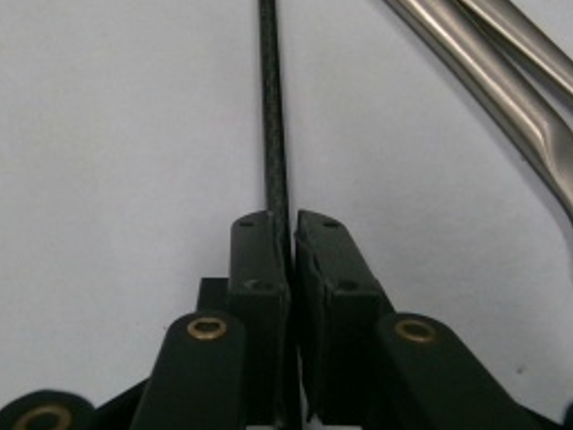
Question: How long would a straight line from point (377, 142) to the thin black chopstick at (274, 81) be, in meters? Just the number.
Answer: 0.031

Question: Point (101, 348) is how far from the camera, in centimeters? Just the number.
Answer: 10.3

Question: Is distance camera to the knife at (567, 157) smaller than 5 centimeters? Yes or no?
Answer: No.

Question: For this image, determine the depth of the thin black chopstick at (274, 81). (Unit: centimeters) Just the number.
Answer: 12.6

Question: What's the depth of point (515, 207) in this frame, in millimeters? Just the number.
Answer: 122

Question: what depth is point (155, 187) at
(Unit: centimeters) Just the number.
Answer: 11.5

